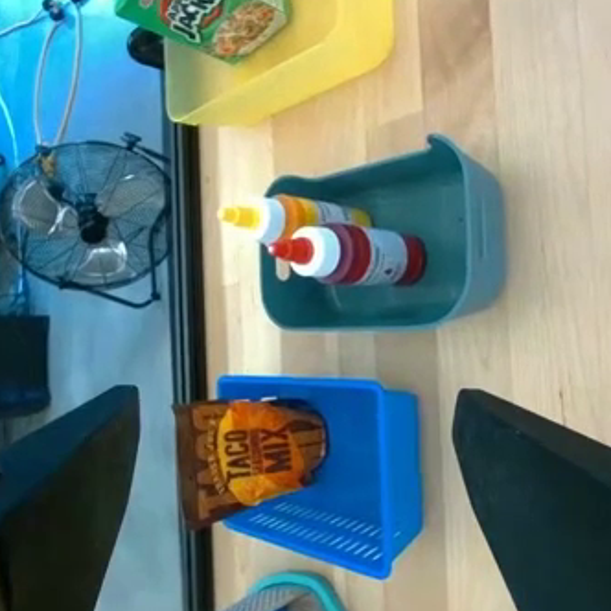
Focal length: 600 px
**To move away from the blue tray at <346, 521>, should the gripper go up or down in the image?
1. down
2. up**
2.

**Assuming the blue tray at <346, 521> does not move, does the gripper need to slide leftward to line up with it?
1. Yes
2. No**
2.

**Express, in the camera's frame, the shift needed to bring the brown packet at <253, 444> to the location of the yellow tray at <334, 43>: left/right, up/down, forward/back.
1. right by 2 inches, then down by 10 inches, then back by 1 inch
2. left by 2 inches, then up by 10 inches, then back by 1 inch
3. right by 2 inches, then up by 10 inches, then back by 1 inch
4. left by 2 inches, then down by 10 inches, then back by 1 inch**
3.

